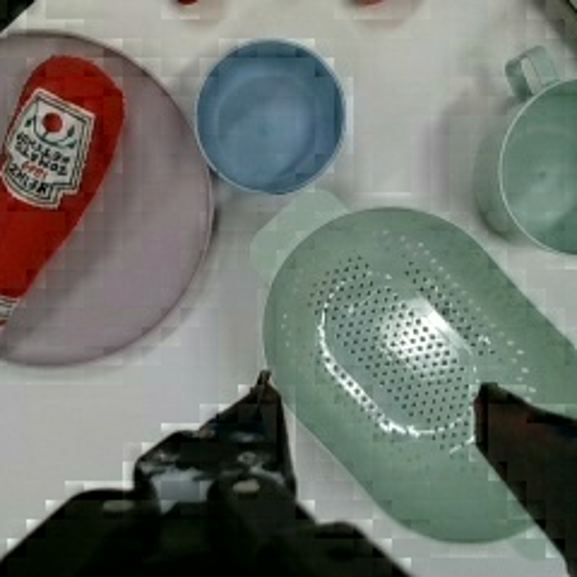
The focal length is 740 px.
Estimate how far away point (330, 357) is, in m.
0.54
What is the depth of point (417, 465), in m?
0.54
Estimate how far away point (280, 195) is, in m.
0.59
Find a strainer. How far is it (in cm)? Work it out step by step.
Position in the image: (402, 323)
Edges: (325, 443), (504, 275)
Size in the image = √((504 - 325)² + (443 - 275)²) = 245 px
Physical size ≈ 17.4 cm
Depth = focal length × physical size / size in the image = 740 × 17.4 / 245 = 52.6 cm
